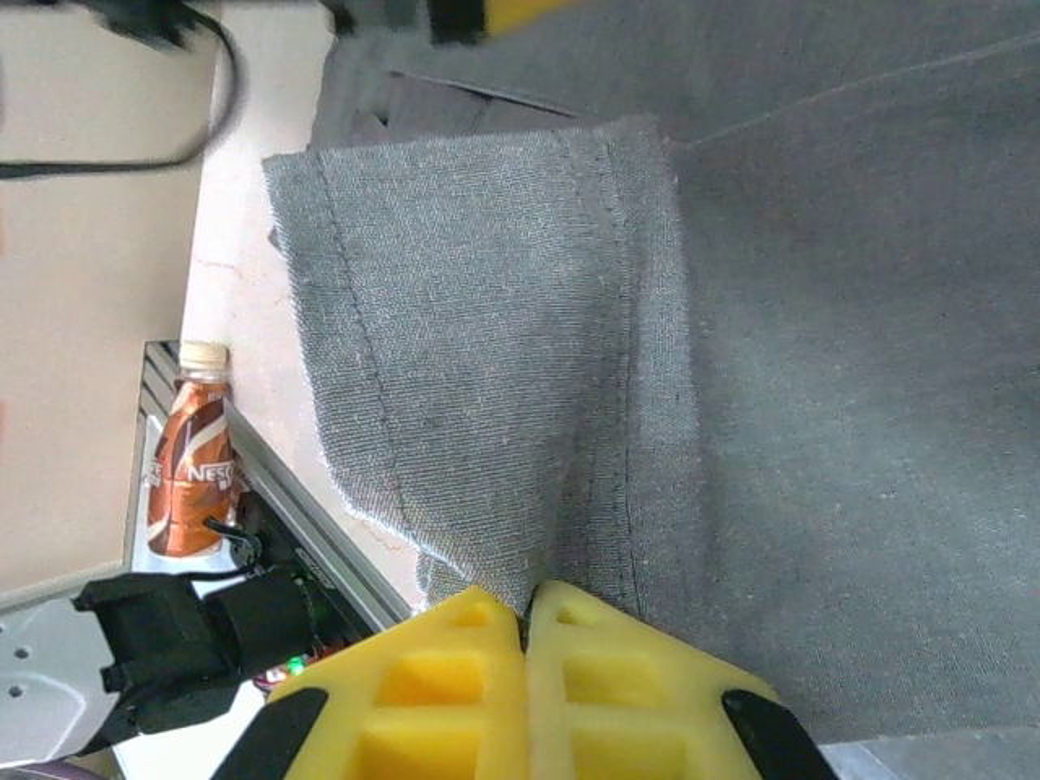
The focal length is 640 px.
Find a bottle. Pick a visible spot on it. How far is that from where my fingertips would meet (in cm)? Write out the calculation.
Where the fingertips would meet: pixel (526, 618), depth ≈ 9.4 cm
Bottle: pixel (192, 463), depth ≈ 47.8 cm
Forward = object depth - fingertip depth = 47.8 - 9.4 = 38.4 cm
Right of the fingertips ≈ -24.5 cm
Down from the fingertips ≈ 2.2 cm
Straight-line distance = √(forward² + right² + down²) = √(38.4² + (-24.5)² + 2.2²) = 45.6 cm
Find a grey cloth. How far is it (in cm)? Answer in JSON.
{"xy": [853, 147], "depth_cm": 19.5}
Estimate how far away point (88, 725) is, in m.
0.32
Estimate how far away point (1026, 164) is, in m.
0.17
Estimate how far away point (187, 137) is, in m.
0.53
